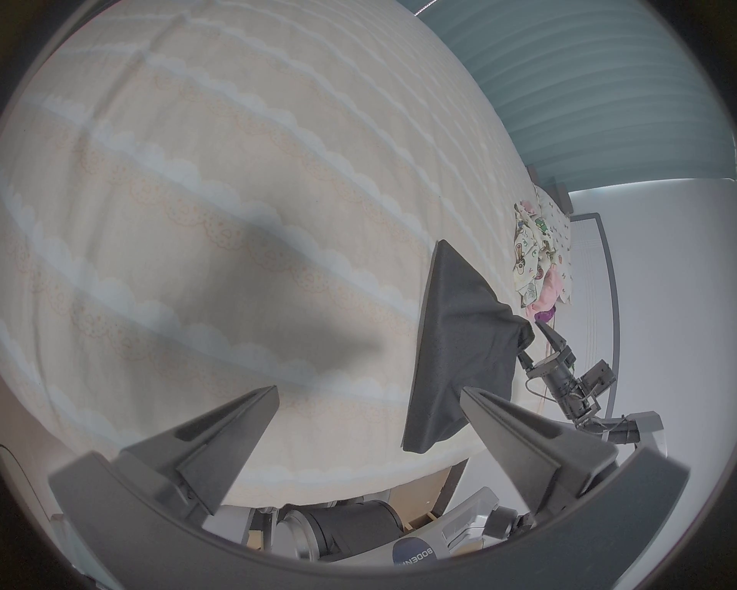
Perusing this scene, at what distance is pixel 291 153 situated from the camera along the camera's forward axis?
0.378 ft

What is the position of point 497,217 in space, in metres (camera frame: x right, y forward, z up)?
(0.275, 0.361, 0.165)

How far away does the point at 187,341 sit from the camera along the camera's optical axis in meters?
0.08

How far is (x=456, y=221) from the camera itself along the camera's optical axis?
242 mm

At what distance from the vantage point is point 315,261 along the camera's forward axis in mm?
126

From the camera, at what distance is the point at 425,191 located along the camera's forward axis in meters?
0.20

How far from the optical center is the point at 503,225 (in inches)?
15.15

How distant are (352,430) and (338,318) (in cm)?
8.7

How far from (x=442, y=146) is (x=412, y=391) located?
32.0 centimetres

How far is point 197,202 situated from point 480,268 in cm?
33.5

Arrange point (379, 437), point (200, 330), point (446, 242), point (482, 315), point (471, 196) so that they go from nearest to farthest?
point (200, 330) → point (379, 437) → point (446, 242) → point (482, 315) → point (471, 196)

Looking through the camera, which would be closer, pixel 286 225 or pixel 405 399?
pixel 286 225

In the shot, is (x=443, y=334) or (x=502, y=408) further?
(x=443, y=334)

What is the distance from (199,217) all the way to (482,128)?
0.66 metres

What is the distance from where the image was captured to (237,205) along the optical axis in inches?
3.78

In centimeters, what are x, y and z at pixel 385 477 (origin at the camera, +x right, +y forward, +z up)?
(1.7, 15.4, -18.1)

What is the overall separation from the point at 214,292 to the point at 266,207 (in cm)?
5.8

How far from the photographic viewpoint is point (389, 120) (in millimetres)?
175

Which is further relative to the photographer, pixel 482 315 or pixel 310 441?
pixel 482 315

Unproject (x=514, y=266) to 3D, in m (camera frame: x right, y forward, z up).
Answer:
(0.355, 0.415, 0.070)

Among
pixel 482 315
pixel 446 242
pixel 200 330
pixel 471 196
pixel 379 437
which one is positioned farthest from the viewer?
pixel 471 196

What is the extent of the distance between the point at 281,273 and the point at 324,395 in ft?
0.27

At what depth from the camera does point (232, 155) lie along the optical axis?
9.2 cm
